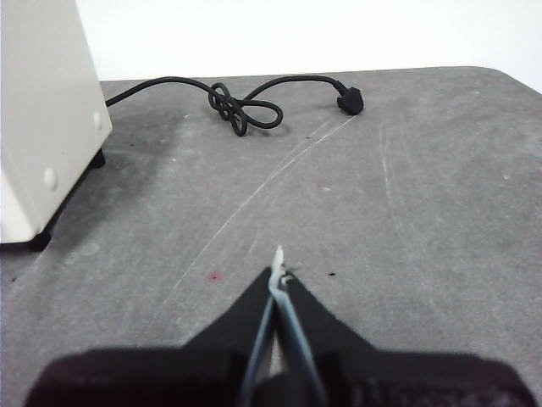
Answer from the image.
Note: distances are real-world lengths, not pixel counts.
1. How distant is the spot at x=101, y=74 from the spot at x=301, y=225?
22.3 inches
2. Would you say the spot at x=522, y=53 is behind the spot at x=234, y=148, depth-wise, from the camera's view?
yes
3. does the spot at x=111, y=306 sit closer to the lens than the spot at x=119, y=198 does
yes
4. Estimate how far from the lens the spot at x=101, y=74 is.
27.8 inches
